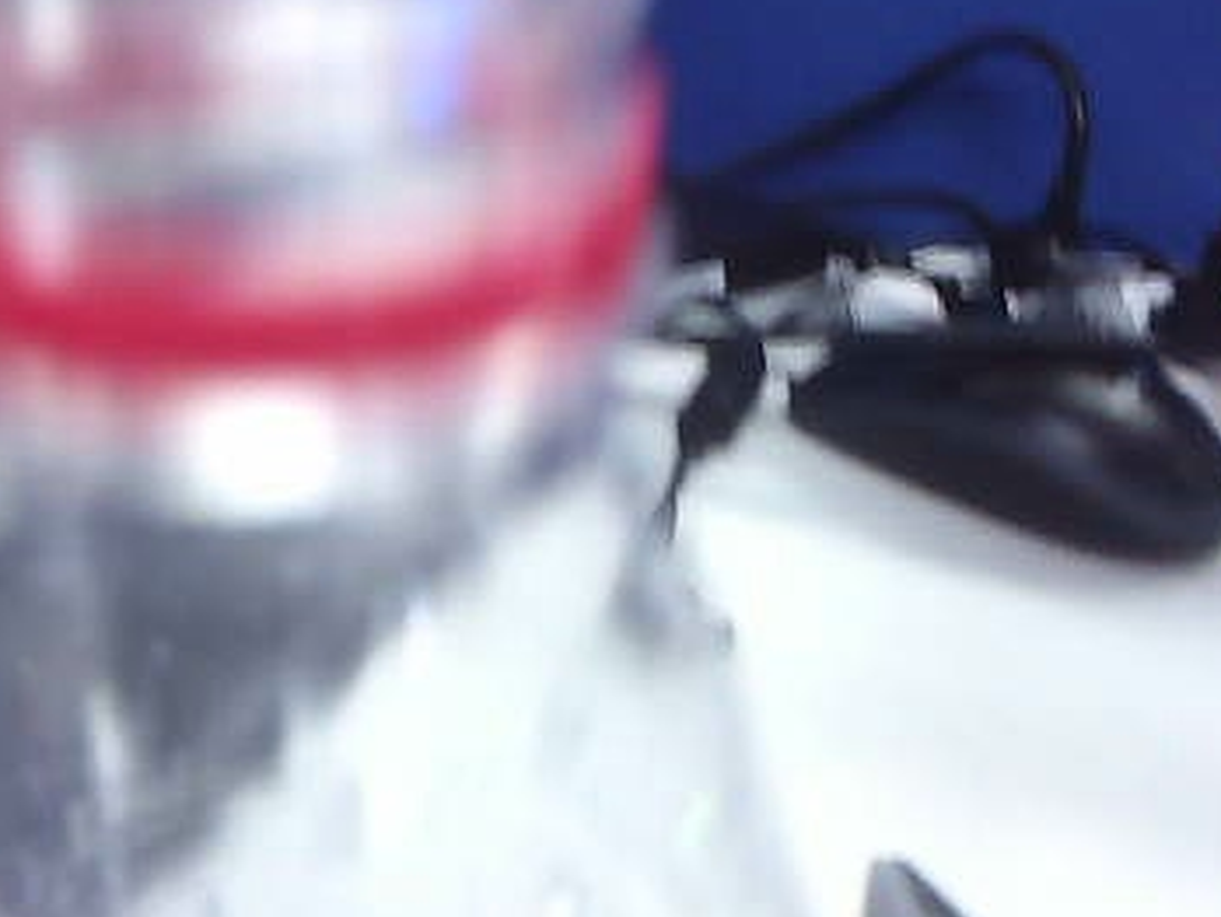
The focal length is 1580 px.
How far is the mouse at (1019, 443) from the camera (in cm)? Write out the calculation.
Real size ≈ 4.7 cm
Endpoints: (995, 517), (1056, 334)
Apparent size = √((1056 − 995)² + (517 − 334)²) = 193 px
Depth = focal length × real size ÷ apparent size = 1580 × 4.7 ÷ 193 = 38.5 cm
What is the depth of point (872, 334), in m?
0.419
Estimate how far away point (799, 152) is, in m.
0.635
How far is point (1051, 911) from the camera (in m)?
0.286
